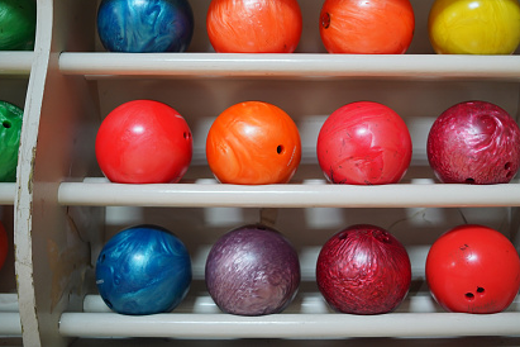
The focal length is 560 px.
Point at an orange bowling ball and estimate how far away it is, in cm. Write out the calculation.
Position in the image: (253, 145)
Opposite edges: (206, 145), (300, 145)
Apparent size = 300 - 206 = 94 px
True size: about 21.2 cm
Depth = focal length * true size / apparent size = 560 * 21.2 / 94 = 126.3 cm
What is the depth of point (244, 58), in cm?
127.9
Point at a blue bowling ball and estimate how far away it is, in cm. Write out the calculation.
Position in the image: (143, 271)
Opposite edges: (96, 283), (189, 260)
Apparent size = sqrt((189 - 96)^2 + (283 - 260)^2) = 96 px
True size: about 21.8 cm
Depth = focal length * true size / apparent size = 560 * 21.8 / 96 = 127.2 cm
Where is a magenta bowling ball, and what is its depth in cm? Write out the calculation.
Position in the image: (365, 145)
Opposite edges: (318, 146), (410, 145)
Apparent size = sqrt((410 - 318)^2 + (146 - 145)^2) = 92 px
True size: about 21.1 cm
Depth = focal length * true size / apparent size = 560 * 21.1 / 92 = 128.4 cm
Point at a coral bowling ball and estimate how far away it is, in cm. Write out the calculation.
Position in the image: (143, 143)
Opposite edges: (96, 143), (191, 143)
Apparent size = 191 - 96 = 95 px
True size: about 21.6 cm
Depth = focal length * true size / apparent size = 560 * 21.6 / 95 = 127.3 cm
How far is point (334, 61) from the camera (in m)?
1.285
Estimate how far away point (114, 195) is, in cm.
125.5
